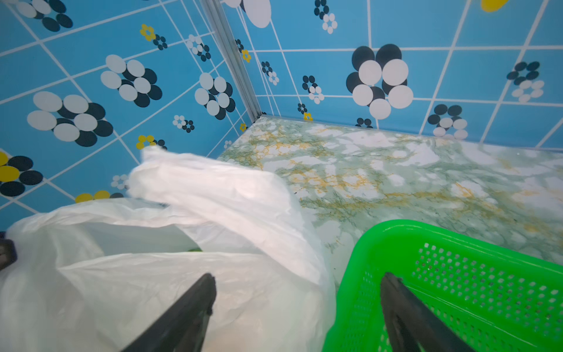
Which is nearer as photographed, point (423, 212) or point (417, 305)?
point (417, 305)

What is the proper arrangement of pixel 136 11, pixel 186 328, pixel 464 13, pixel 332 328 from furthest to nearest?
pixel 136 11, pixel 464 13, pixel 332 328, pixel 186 328

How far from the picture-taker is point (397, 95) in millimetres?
475

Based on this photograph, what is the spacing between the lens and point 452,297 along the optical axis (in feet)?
0.814

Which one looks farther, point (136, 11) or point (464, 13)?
point (136, 11)

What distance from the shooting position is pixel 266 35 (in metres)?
0.559

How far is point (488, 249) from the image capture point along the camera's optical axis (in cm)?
20.2

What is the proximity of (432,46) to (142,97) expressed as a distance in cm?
66.9

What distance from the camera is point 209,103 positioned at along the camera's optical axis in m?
0.644

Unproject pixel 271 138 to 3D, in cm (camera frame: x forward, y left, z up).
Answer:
(61.8, 8.1, 9.4)

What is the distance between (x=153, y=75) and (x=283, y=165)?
404 millimetres

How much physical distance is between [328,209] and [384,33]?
1.189 feet

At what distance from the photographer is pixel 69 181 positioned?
42.8 cm

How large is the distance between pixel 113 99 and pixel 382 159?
2.079 ft

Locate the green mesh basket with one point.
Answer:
[396, 226]

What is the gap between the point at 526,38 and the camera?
0.312 metres

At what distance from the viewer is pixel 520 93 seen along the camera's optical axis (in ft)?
1.167

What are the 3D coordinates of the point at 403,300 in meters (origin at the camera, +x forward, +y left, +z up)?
(0.075, -0.041, -0.047)
